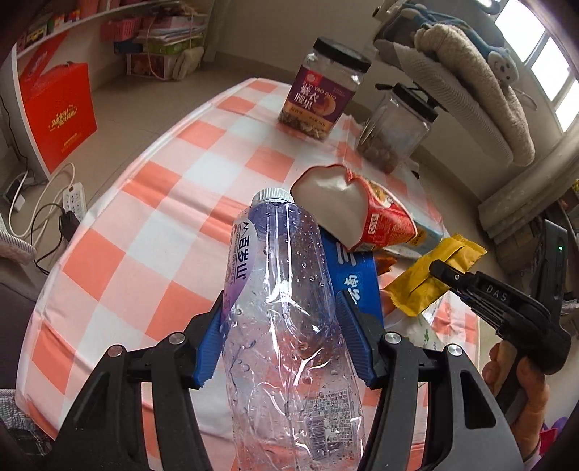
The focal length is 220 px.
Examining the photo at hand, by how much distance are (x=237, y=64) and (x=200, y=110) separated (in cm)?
101.5

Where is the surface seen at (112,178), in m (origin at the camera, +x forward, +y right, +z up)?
(0.476, -0.492, 0.176)

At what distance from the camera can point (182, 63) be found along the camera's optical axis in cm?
71.8

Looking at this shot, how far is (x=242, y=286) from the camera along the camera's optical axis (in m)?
0.101

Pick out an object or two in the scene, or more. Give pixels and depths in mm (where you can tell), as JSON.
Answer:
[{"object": "crushed clear plastic bottle", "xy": [279, 312]}, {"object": "checked table", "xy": [174, 203], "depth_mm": 219}]

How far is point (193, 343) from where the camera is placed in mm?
76

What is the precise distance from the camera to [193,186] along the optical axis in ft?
0.775

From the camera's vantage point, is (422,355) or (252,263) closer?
(422,355)

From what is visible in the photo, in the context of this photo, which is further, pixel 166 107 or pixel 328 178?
pixel 166 107

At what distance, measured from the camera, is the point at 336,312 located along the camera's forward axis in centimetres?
11.1

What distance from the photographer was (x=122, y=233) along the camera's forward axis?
183 mm

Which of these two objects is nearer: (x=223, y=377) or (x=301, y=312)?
(x=301, y=312)

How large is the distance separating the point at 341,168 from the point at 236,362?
0.588ft

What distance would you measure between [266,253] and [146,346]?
0.143 metres

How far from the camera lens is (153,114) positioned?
2.090 ft

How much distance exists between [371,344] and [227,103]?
0.411 m

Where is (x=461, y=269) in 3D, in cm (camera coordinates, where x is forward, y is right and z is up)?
(18.3, 18.9, -3.1)

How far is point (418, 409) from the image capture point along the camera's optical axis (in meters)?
0.187
